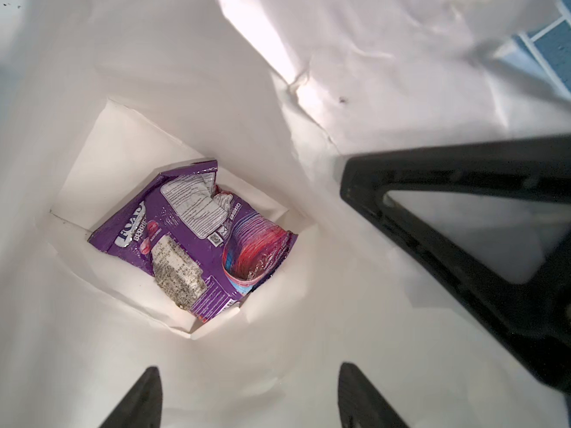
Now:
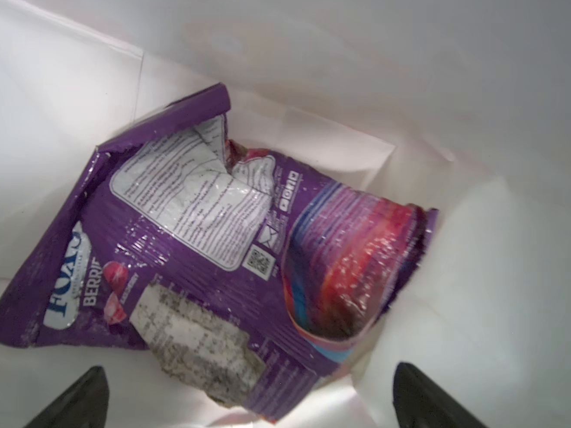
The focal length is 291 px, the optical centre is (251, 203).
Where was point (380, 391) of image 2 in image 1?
[275, 313]
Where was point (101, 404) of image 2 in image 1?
on the gripper
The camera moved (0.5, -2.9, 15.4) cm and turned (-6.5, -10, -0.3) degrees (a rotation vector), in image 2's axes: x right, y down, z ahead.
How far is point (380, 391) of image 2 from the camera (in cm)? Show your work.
In image 1: (275, 313)
Lens distortion: small, but non-square pixels can throw off triangulation
Depth ≈ 17.9 cm
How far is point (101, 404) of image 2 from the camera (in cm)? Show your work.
In image 1: it moves with the camera, so can't triangulate
Depth ≈ 8.6 cm
